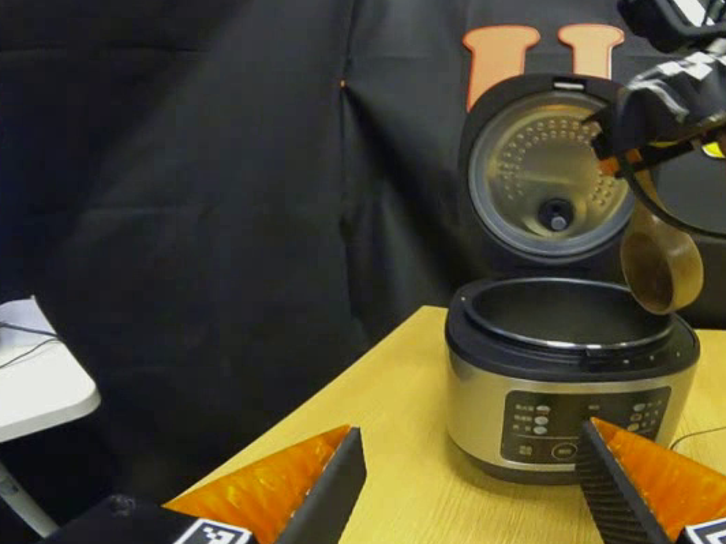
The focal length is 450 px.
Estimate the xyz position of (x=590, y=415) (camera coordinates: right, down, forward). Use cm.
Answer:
(14.7, 11.5, 24.9)

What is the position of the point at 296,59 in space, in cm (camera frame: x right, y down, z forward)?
(-17.1, -50.7, 82.5)

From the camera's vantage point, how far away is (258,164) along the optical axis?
0.842m

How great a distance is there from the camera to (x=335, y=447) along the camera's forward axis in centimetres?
14.0

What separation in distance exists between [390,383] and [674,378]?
1.134ft

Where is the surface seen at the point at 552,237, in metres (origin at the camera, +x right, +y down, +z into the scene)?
(0.207, -0.042, 0.443)

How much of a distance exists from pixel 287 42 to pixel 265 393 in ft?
2.826

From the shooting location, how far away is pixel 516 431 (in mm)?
276

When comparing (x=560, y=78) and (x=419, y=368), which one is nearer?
(x=560, y=78)

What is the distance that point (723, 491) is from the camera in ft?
0.227

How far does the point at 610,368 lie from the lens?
0.806 ft

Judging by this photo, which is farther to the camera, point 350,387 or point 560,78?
point 350,387

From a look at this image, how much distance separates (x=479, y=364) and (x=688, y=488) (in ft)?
0.699

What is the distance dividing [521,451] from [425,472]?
101mm

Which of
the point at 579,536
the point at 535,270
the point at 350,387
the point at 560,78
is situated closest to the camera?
the point at 579,536

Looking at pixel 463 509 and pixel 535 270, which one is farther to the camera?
pixel 535 270

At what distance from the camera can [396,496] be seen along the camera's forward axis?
0.311 meters

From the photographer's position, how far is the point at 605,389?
0.791 feet

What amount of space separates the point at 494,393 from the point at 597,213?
0.897 feet

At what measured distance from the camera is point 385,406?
462 millimetres

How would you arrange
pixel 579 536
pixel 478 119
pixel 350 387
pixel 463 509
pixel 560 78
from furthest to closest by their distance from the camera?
pixel 350 387
pixel 478 119
pixel 560 78
pixel 463 509
pixel 579 536

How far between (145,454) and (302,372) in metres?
0.450

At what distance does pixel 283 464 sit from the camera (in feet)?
0.412
